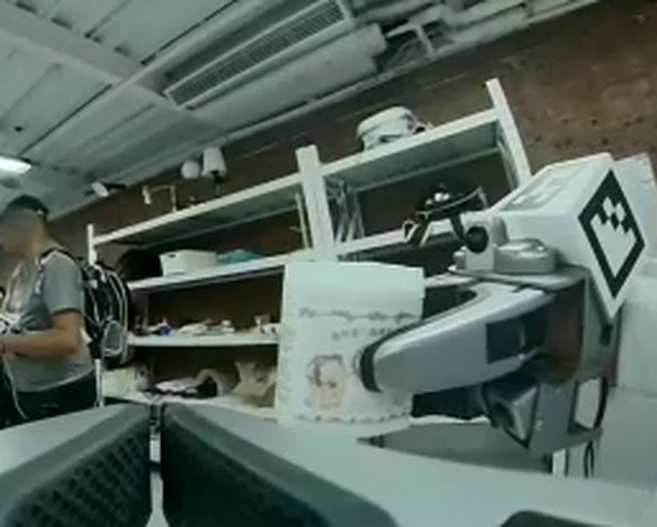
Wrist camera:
<question>How much distance separates the camera from the point at <141, 11> in meters?</question>
<answer>Around 1.9 meters.</answer>
<question>How much distance separates the camera from the point at <110, 187> in meters?</question>
<answer>Around 3.0 meters.</answer>
<question>How much distance separates the camera from the point at <322, 118> in meters?</question>
<answer>Around 3.0 meters.</answer>
<question>How much distance separates the camera from the point at <194, 169> in meters?</question>
<answer>Around 2.6 meters.</answer>
<question>How much distance separates the camera from the point at <380, 222> in meters?</question>
<answer>Around 2.8 meters.</answer>
